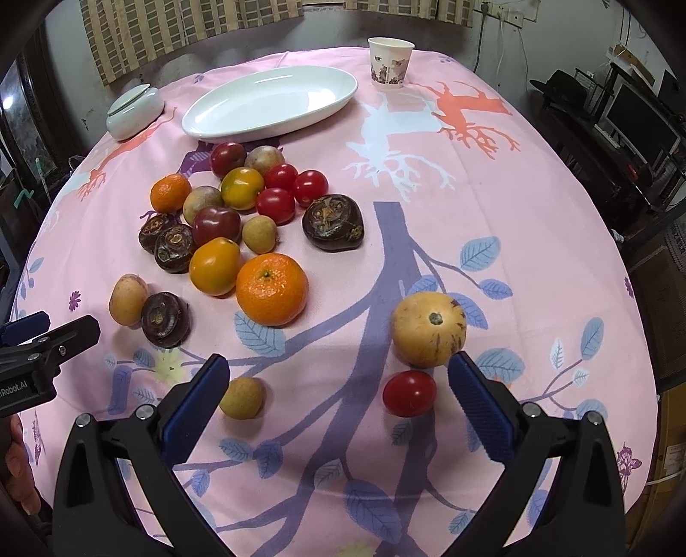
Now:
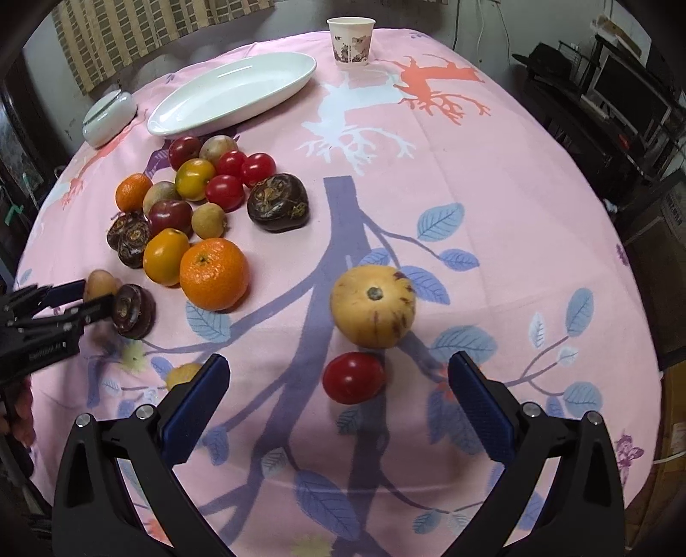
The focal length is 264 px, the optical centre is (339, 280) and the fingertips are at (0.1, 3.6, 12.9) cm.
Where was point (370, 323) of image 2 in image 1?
[433, 345]
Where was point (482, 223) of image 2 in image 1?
[514, 256]
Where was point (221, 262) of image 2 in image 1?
[287, 279]
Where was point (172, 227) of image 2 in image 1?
[223, 236]
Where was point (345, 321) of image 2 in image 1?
[409, 342]
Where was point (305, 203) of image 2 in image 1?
[361, 226]
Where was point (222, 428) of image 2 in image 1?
[275, 442]
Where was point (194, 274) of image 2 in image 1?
[258, 289]
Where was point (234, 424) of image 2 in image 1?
[290, 438]
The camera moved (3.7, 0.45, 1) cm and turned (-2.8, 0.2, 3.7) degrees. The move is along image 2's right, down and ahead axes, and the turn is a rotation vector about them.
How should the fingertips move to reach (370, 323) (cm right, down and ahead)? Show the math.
Match in image 1: (433, 345)
Lens distortion: too large to triangulate
Depth ≈ 12.5 cm
Right of the camera = (x - centre x) × depth / focal length = (370 - 339) × 12.5 / 264 = 1.5 cm
Down from the camera = (y - centre y) × depth / focal length = (323 - 280) × 12.5 / 264 = 2.0 cm
Offset = (right, down, depth) - fingertips = (1.5, 2.0, 12.5) - (0.1, 3.6, 12.9) = (1.4, -1.6, -0.4) cm
Between the fingers? maybe
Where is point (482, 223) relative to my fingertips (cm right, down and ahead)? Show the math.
Match in image 1: (514, 256)
Lens distortion: too large to triangulate
Depth ≈ 17.6 cm
Right of the camera ≈ 10.8 cm
Down from the camera ≈ -4.4 cm
Offset = (right, down, depth) - fingertips = (10.8, -4.4, 17.6) - (0.1, 3.6, 12.9) = (10.7, -8.0, 4.7) cm
Between the fingers? no
